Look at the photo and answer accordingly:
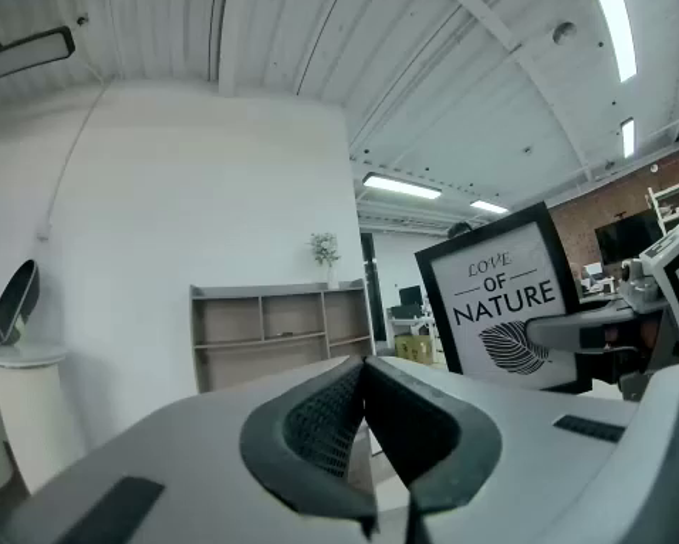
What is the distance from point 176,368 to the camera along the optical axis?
950 millimetres

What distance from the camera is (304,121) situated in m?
1.502

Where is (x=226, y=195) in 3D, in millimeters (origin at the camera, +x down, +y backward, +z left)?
(-449, -1182, 690)

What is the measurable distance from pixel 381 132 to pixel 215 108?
5.705 ft

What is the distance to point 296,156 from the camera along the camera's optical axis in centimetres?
141.1

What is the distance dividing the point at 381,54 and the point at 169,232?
196.5 cm

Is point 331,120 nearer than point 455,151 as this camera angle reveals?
Yes

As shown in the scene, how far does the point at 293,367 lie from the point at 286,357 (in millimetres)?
71

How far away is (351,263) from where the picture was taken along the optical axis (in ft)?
4.721

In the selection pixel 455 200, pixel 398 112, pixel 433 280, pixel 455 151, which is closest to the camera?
pixel 433 280

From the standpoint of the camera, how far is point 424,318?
3620 millimetres

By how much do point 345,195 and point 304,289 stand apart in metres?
0.753

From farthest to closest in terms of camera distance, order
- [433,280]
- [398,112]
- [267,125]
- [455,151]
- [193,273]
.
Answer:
[455,151]
[398,112]
[267,125]
[193,273]
[433,280]

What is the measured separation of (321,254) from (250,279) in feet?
1.381

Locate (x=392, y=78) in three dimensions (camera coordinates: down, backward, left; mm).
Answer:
(-1706, -1421, -434)

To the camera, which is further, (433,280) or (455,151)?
(455,151)

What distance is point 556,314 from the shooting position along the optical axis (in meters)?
0.156

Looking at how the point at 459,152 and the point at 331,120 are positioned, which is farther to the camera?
the point at 459,152

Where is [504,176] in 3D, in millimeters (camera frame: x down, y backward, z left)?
(-1720, -3018, -3022)

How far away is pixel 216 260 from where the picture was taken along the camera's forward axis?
43.86 inches

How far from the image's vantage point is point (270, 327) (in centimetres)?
116.5

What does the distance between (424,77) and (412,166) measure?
1520mm

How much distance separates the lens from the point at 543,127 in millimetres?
1697
